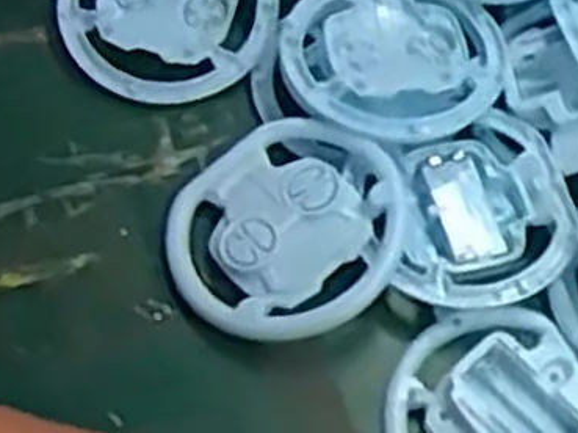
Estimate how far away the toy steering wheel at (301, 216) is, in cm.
54.0
